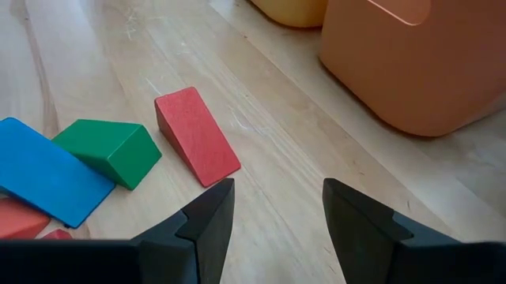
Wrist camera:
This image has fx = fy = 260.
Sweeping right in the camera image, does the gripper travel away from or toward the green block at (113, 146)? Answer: away from
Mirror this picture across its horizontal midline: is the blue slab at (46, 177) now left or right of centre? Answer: left
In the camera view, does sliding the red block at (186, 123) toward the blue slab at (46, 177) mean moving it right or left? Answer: left
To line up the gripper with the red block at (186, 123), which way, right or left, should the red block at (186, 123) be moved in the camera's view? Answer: right
